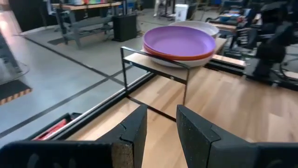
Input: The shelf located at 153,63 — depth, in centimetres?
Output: about 41 centimetres
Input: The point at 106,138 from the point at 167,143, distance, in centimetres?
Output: about 34 centimetres
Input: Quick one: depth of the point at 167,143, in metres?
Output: about 0.37 metres
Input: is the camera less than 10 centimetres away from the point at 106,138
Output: yes
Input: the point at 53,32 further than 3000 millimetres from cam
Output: yes
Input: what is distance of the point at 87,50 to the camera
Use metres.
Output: about 3.35 metres
